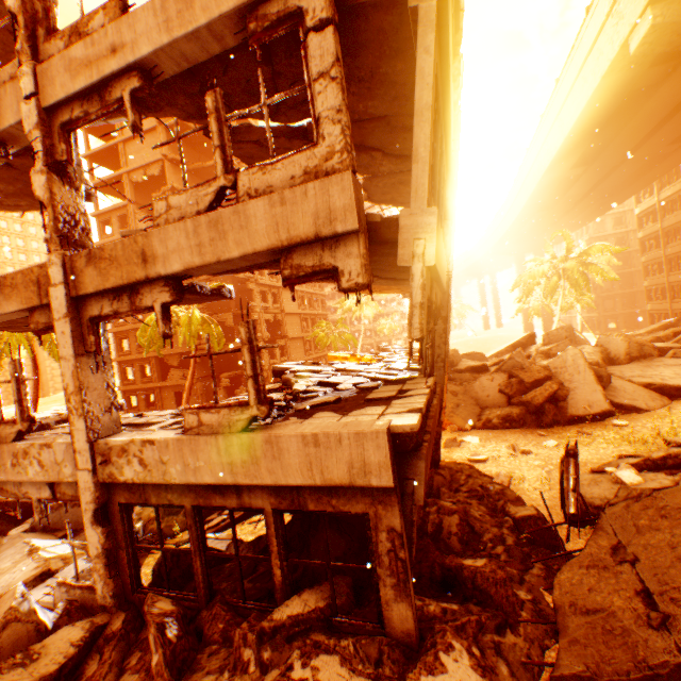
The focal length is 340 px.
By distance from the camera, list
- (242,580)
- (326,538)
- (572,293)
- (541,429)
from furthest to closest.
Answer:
(572,293) > (541,429) > (242,580) > (326,538)

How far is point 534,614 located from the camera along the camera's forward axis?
453 centimetres

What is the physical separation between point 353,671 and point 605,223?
68131 millimetres

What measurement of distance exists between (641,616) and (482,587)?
1.81m

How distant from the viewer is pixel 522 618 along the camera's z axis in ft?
13.6

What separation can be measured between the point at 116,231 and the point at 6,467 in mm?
36549

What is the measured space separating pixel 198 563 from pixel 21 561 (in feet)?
18.4

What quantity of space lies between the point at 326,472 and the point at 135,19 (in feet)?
21.8

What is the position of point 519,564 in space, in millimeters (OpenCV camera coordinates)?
(2913, 3639, 5531)

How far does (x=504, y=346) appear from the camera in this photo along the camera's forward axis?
22984mm

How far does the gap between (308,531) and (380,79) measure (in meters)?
7.69

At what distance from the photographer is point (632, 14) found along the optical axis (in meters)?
13.3

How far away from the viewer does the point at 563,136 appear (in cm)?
2203

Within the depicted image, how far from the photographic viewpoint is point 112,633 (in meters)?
5.09

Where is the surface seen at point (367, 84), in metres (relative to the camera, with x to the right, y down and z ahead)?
(0.45, -4.25, 5.65)

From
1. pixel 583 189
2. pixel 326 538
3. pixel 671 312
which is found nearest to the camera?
pixel 326 538

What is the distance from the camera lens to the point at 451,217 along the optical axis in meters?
8.64

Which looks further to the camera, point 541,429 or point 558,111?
point 558,111

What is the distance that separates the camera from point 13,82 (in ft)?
18.3

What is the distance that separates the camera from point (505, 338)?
67938 millimetres

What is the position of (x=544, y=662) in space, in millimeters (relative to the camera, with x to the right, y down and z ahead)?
(2146, 3390, 3586)

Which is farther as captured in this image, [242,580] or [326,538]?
[242,580]

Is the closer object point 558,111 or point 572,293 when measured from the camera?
point 558,111
